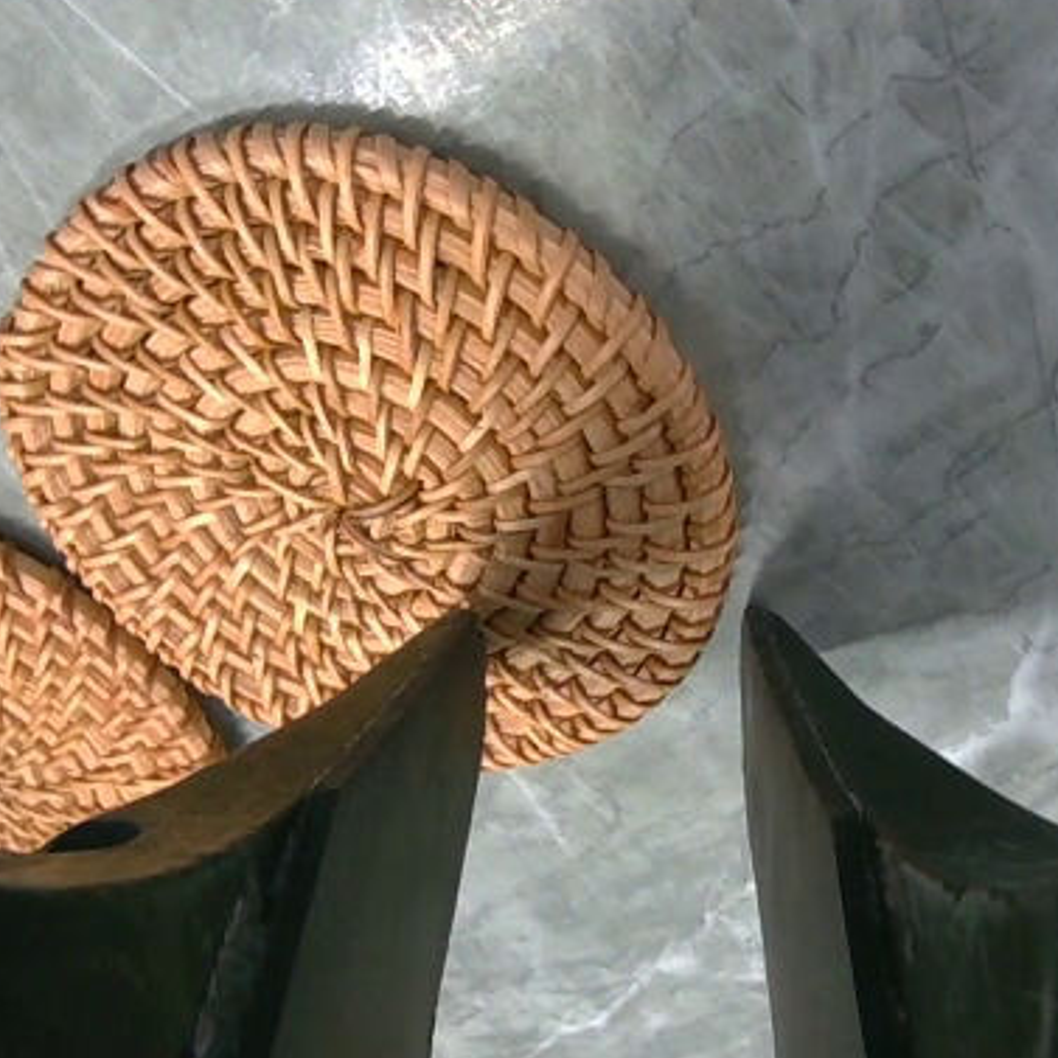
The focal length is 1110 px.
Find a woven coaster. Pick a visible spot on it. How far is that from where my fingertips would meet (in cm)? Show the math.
Where the fingertips would meet: at (610, 628), depth: about 14.9 cm
Woven coaster: at (326, 399), depth: about 13.5 cm
Forward = object depth - fingertip depth = 13.5 - 14.9 = -1.4 cm
Right of the fingertips: about -3.4 cm
Down from the fingertips: about -3.0 cm
Total distance = sqrt(forward^2 + right^2 + down^2) = sqrt((-1.4)^2 + (-3.4)^2 + (-3.0)^2) = 4.7 cm
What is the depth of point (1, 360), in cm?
14.1
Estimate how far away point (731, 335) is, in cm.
12.6
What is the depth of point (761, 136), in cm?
11.2
